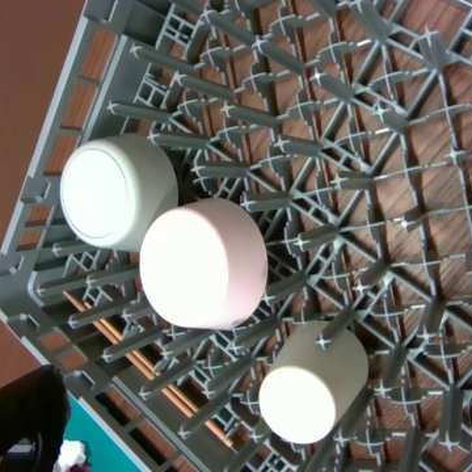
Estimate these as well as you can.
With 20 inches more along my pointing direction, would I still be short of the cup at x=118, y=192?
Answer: No
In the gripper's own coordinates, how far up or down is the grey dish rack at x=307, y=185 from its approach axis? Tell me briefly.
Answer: Shift 1.9 inches down.
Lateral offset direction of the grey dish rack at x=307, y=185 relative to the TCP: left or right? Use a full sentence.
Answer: To center on the grey dish rack, the arm must translate right.
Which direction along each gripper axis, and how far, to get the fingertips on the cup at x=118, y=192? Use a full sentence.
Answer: Move the gripper 5.2 inches left, 1.9 inches down and 11.0 inches forward.
